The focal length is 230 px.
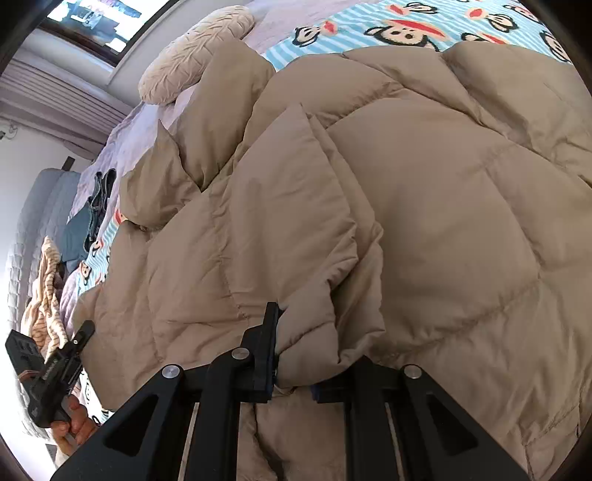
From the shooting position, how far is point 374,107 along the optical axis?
11.0 cm

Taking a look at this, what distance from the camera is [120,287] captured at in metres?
0.202

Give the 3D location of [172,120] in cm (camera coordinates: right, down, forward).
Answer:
(-24.4, -27.2, 36.2)

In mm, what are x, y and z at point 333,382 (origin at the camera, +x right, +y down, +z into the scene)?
(15, 46, 69)

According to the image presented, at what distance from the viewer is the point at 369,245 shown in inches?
3.30

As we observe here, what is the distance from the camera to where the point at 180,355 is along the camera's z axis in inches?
5.54

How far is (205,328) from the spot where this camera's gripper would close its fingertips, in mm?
57

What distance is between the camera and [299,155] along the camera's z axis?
9.9cm

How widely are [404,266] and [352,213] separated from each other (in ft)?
0.115

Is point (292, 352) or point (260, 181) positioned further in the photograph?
point (260, 181)

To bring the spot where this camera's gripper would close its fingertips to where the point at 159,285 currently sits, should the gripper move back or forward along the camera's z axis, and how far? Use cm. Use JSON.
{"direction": "forward", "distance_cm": 3.1}

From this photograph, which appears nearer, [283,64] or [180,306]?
[180,306]

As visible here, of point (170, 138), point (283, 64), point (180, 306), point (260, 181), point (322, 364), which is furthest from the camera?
point (283, 64)

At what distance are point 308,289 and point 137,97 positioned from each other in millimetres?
1952

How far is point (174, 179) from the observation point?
17.8 centimetres

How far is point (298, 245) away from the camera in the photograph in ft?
0.316

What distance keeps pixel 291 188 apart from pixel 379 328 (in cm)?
7.0

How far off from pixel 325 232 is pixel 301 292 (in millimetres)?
25

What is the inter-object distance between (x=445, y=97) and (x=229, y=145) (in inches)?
6.38

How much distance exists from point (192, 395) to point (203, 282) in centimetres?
7.8

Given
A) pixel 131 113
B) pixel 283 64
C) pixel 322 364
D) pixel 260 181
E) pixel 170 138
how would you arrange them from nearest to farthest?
pixel 322 364, pixel 260 181, pixel 170 138, pixel 283 64, pixel 131 113

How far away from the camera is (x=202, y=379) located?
0.217 feet

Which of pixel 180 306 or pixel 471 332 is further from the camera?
pixel 180 306

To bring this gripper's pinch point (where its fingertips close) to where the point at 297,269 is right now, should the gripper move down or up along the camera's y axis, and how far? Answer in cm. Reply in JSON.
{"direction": "up", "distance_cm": 2.9}

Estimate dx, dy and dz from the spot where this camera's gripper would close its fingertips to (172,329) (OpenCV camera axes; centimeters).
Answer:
(-8.8, 2.0, 1.6)

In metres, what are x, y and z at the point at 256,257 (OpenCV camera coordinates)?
(-0.017, 0.003, 0.113)

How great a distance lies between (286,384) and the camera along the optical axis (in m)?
0.076
